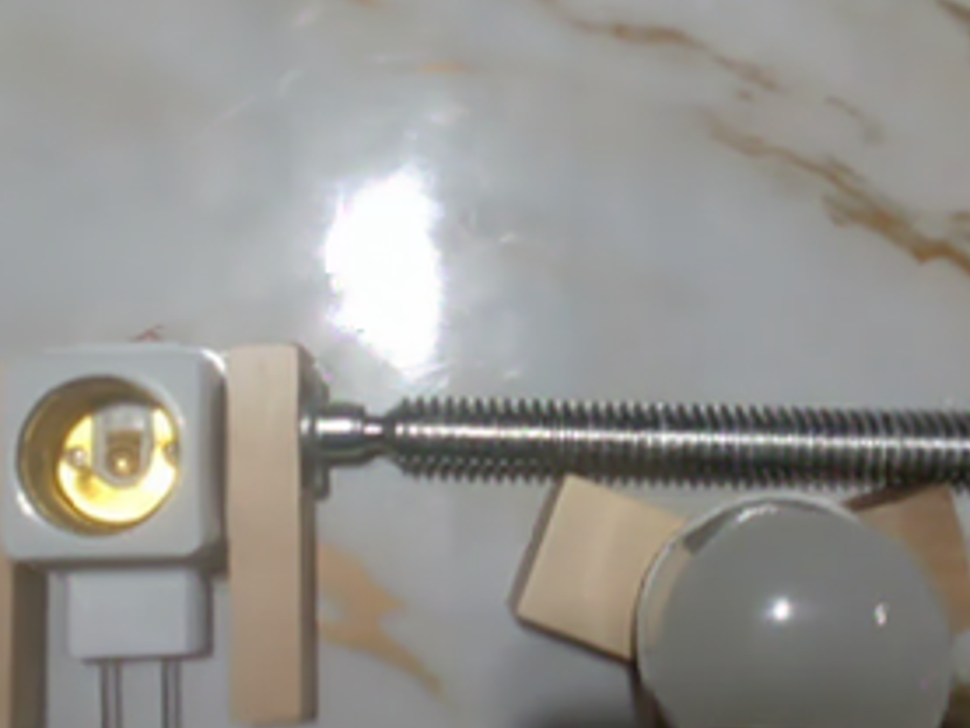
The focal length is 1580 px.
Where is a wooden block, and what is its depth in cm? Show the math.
Pixel: (267, 502)
Endpoints: (269, 348), (269, 726)
Apparent size = 726 − 348 = 378 px
Real size ≈ 7.6 cm
Distance from the camera = focal length × real size ÷ apparent size = 1580 × 7.6 ÷ 378 = 31.8 cm
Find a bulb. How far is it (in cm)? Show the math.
Pixel: (789, 607)
Endpoints: (641, 597), (952, 668)
Apparent size = √((952 − 641)² + (668 − 597)²) = 319 px
Real size ≈ 5.3 cm
Distance from the camera = focal length × real size ÷ apparent size = 1580 × 5.3 ÷ 319 = 26.3 cm
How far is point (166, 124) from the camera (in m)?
0.343
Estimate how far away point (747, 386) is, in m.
0.344
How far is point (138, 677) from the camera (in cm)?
33.6
